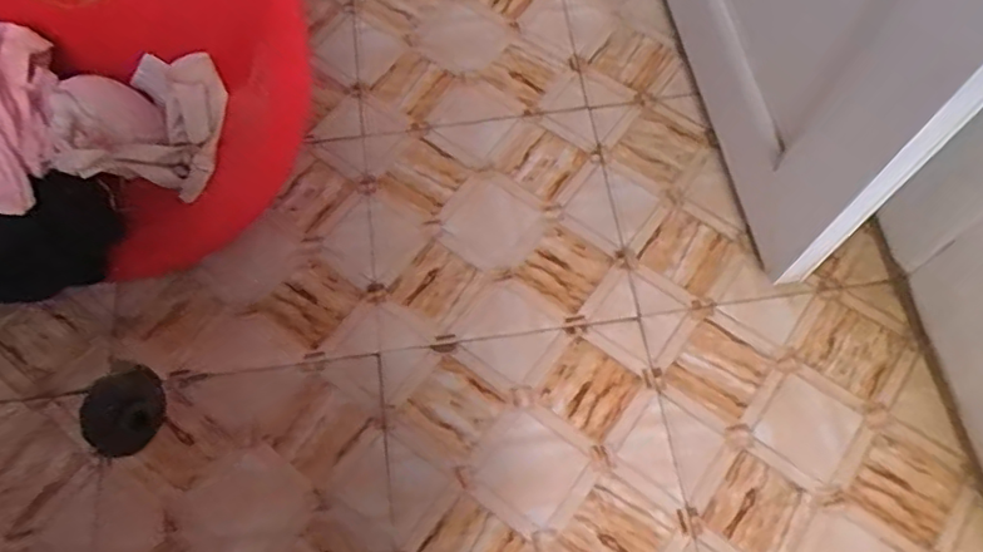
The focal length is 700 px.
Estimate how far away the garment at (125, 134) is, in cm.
75.4
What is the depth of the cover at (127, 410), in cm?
76.1
